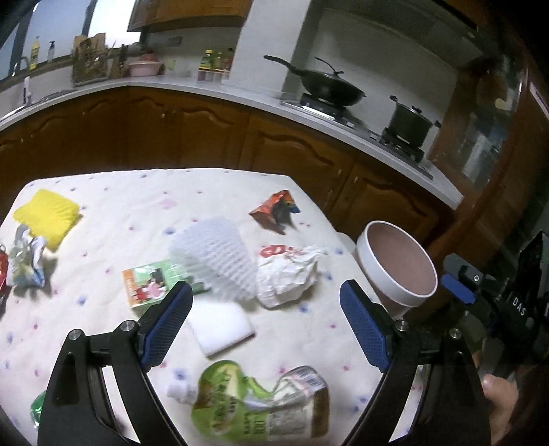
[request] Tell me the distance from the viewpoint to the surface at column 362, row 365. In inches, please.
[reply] The depth is 7.6 inches.
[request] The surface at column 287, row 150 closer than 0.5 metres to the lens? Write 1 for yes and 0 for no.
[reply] 0
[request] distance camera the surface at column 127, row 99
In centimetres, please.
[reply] Roughly 93.7 centimetres.
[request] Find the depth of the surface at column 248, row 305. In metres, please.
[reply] I'd say 0.229 metres.
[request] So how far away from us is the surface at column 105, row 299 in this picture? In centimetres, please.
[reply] Looks like 17.7 centimetres.
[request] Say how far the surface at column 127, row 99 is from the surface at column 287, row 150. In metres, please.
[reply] Around 1.071 metres.
